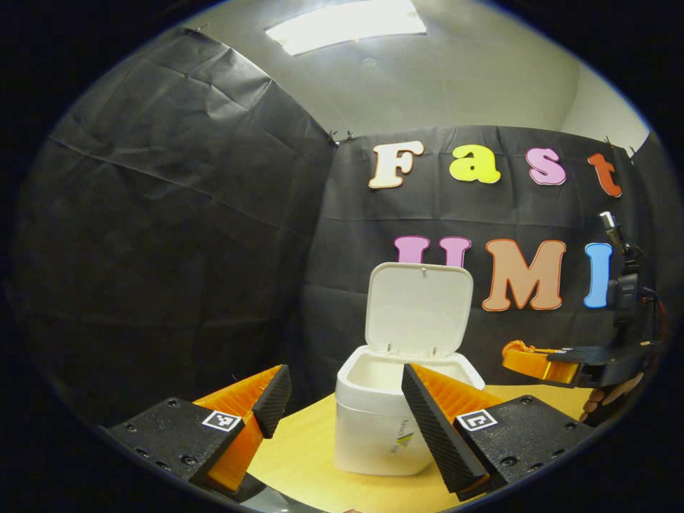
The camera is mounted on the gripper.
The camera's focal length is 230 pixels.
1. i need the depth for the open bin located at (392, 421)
224 millimetres.
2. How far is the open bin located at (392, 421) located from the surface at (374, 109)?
2455 millimetres.
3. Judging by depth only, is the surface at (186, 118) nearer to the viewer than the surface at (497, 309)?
Yes.
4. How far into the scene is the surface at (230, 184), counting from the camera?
554 millimetres.
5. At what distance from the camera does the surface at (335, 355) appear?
933 millimetres.
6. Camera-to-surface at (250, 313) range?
685 millimetres.
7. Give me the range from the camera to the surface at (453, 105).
1394 millimetres.
